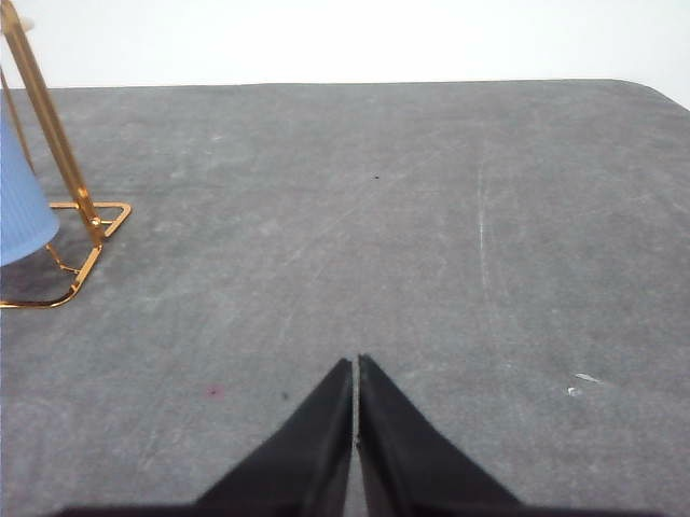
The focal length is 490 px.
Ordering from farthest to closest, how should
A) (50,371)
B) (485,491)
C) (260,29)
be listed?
(260,29) > (50,371) > (485,491)

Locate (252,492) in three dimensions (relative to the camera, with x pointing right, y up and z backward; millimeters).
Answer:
(-14, -33, -69)

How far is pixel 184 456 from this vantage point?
223 millimetres

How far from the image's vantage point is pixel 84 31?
639 millimetres

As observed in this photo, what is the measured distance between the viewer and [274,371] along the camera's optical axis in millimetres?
263

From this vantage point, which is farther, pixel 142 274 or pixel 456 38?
pixel 456 38

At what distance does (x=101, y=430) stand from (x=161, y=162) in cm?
30.7

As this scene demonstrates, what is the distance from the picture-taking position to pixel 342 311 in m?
0.30

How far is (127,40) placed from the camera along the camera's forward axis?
2.117 ft

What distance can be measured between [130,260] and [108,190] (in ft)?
0.40

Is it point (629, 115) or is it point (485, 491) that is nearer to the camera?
point (485, 491)

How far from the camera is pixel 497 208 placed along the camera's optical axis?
0.40 metres

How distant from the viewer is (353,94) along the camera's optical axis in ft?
2.10

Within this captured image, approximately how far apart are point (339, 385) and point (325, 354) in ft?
0.55

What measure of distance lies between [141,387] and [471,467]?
224 millimetres

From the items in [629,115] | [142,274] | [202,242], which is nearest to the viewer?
[142,274]

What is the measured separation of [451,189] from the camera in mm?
426

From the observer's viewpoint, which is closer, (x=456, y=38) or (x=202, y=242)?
(x=202, y=242)

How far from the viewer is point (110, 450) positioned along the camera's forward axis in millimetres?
226

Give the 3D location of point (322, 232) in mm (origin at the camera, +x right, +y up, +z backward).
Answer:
(-24, 19, -373)

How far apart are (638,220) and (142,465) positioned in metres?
0.38

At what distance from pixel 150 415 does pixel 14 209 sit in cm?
14.4

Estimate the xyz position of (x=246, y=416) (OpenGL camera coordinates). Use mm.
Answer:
(-53, -78, -240)
